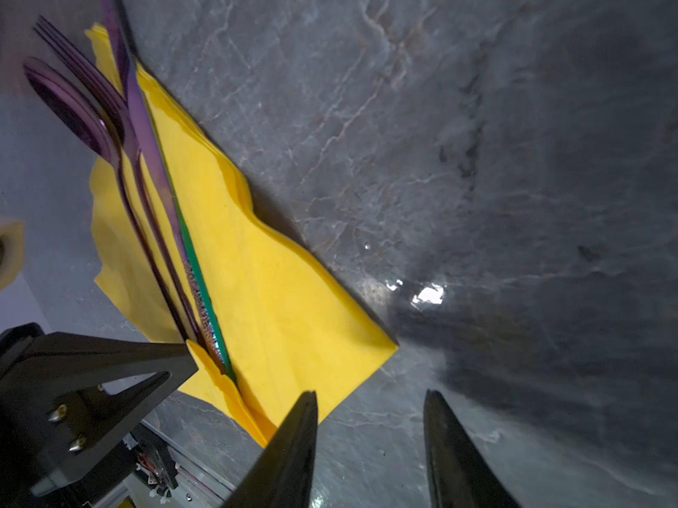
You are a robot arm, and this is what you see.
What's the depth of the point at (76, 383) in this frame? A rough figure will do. 17 centimetres
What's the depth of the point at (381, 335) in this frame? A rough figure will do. 11 centimetres
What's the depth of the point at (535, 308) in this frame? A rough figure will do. 7 centimetres
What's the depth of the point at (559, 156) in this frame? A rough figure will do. 6 centimetres
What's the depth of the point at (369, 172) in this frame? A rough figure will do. 9 centimetres
